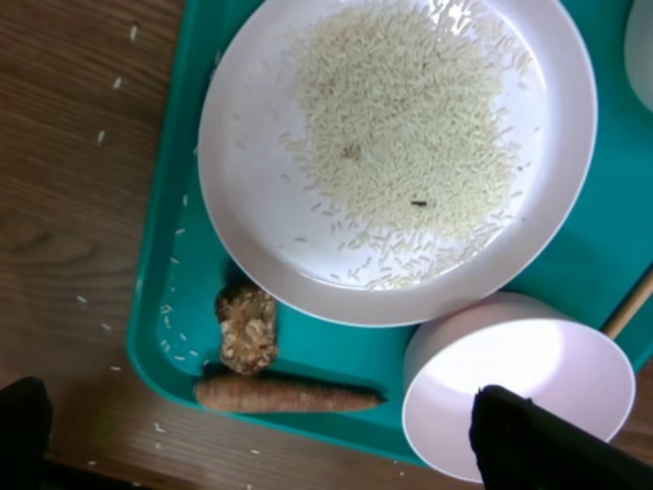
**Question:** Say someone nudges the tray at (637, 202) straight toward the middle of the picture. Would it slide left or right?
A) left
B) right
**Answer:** A

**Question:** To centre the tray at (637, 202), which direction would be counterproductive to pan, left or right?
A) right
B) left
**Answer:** B

